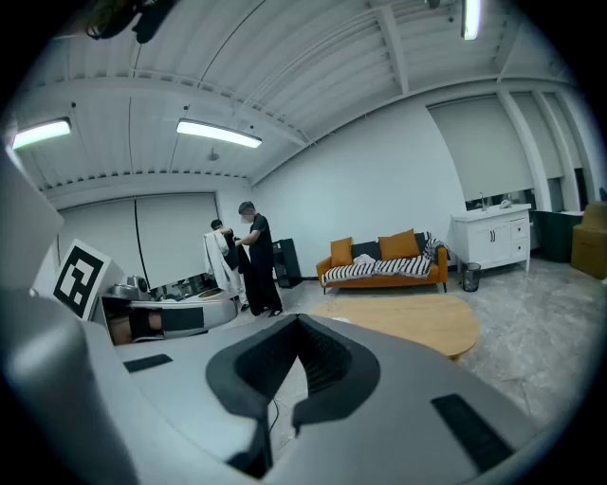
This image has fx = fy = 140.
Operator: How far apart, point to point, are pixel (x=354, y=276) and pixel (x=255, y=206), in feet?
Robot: 10.2
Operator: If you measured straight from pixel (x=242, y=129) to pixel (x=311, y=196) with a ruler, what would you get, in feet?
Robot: 5.5
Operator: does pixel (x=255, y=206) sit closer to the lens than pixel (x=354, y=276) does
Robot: No.
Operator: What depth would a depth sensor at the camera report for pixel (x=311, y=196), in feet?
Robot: 8.8
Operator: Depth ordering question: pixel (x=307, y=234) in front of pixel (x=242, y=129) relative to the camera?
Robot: No.
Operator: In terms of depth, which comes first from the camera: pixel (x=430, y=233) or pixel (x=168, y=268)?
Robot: pixel (x=430, y=233)
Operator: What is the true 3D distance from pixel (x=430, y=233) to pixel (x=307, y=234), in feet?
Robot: 7.0
